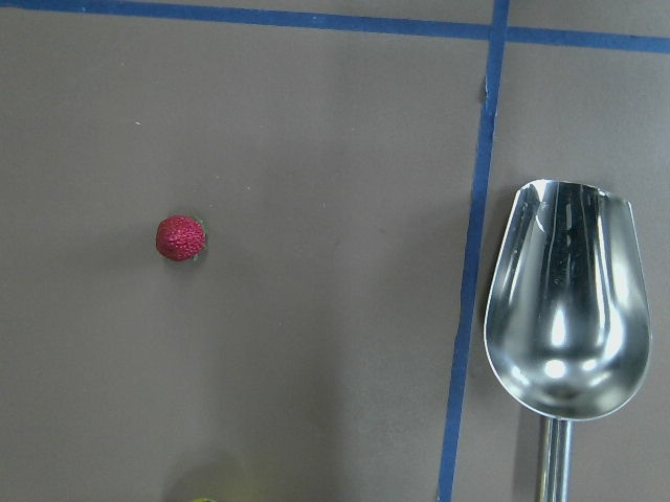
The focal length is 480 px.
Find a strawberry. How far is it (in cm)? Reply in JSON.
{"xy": [180, 235], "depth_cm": 32.1}
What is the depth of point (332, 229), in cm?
33.4
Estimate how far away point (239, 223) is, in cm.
33.8
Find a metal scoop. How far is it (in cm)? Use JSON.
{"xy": [568, 335], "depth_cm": 30.4}
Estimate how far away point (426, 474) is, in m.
0.338
